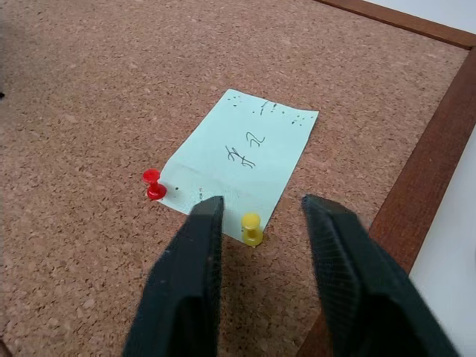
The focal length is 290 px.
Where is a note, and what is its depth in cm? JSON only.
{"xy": [240, 156], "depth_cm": 13.0}
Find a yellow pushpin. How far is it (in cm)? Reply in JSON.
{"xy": [251, 236], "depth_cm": 10.3}
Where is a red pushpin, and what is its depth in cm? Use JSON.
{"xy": [156, 191], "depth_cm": 11.7}
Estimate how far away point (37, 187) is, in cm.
12.1
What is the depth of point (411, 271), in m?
0.10
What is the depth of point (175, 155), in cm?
13.0
